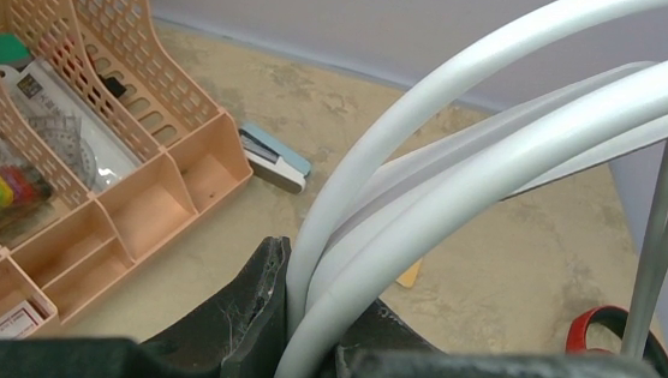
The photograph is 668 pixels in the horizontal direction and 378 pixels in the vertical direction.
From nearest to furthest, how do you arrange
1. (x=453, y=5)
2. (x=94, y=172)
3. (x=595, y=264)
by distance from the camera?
(x=94, y=172)
(x=453, y=5)
(x=595, y=264)

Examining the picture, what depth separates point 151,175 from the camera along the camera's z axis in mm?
519

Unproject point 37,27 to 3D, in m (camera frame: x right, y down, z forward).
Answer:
(-0.305, -0.167, 0.518)

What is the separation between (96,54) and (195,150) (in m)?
0.19

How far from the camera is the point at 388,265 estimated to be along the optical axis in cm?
8.1

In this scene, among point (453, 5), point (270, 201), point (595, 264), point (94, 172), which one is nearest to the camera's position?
point (94, 172)

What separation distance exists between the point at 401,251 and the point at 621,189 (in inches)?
37.98

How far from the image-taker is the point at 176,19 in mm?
702

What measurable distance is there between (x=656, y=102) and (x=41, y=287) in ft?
1.70

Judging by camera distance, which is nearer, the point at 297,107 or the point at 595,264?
the point at 297,107

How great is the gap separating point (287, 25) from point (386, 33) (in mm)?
140

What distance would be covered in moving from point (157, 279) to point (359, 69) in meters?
0.43

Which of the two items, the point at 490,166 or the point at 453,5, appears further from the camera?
the point at 453,5

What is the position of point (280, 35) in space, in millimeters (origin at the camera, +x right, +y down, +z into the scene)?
(-77, -221, 730)

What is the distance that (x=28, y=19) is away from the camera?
526 mm

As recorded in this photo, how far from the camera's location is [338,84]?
75.4cm

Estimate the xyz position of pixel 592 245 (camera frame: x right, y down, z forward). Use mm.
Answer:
(405, 88, 809)

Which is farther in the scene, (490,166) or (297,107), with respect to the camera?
(297,107)

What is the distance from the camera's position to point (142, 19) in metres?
0.54

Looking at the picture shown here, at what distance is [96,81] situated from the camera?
0.51 m

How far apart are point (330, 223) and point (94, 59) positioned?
60.3 cm

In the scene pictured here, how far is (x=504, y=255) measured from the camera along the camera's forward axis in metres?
0.73

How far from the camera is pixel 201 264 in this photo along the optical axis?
0.56m
